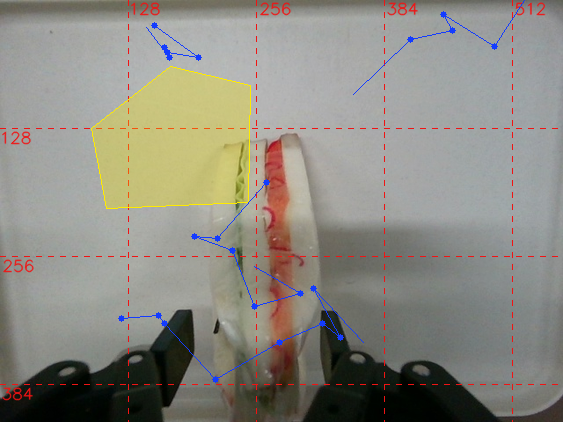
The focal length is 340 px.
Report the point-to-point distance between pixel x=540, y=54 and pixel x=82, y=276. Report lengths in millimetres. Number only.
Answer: 317
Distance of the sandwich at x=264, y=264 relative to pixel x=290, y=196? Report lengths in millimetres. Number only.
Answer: 35
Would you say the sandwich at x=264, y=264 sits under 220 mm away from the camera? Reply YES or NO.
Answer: YES
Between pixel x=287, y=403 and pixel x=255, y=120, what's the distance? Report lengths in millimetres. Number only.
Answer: 154
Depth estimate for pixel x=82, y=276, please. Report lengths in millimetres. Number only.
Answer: 223
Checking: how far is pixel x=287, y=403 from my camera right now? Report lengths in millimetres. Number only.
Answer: 140
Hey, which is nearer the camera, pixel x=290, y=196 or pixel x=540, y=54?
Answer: pixel x=290, y=196
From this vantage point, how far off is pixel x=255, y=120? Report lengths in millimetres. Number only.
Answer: 209
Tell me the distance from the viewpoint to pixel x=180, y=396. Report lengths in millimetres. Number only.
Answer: 234
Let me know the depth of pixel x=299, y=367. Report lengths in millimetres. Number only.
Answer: 142
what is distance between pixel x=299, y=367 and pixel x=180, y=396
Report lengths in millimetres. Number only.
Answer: 135
